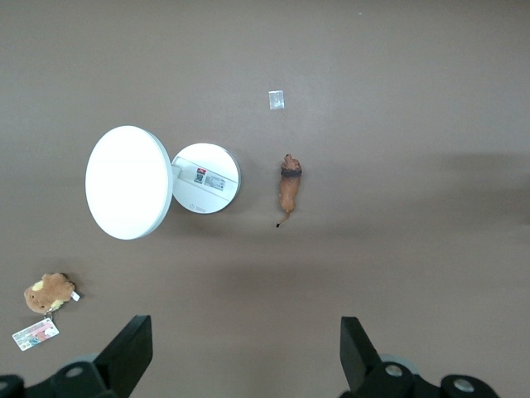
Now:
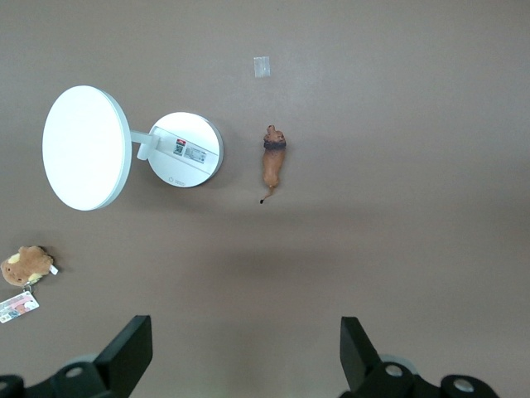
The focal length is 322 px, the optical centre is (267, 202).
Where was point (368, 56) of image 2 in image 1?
[375, 89]
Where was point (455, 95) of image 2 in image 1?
[456, 123]
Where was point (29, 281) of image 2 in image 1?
[51, 308]
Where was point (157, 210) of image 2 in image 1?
[177, 235]
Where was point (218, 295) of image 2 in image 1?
[236, 318]
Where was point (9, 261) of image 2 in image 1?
[33, 288]
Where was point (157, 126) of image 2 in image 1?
[179, 156]
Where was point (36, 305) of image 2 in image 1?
[56, 332]
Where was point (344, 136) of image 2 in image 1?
[355, 162]
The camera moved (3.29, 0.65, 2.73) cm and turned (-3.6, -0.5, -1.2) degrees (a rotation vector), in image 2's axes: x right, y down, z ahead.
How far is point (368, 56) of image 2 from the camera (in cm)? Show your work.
In image 1: (375, 89)
Lens distortion: small
With the camera's turn undone = (375, 89) rotated by (3.6, 0.5, 1.2) degrees = (383, 68)
Shift in x = 383 - 368 = 15 px
Pixels from centre = 383 - 267 = 116 px
Depth = (focal length * move right - pixels from centre * move ahead) / shift = (322 * 3.29 - 116 * 2.73) / 15 = (1059.38 - 316.68) / 15 = 742.7 / 15 = 49.5 cm
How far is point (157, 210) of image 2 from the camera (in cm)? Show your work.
In image 1: (177, 235)
Lens distortion: small
With the camera's turn undone = (177, 235) rotated by (3.6, 0.5, 1.2) degrees = (180, 213)
Shift in x = 180 - 157 = 23 px
Pixels from centre = 180 - 267 = -87 px
Depth = (focal length * move right - pixels from centre * move ahead) / shift = (322 * 3.29 - (-87) * 2.73) / 23 = (1059.38 - (-237.51)) / 23 = 1296.89 / 23 = 56.4 cm
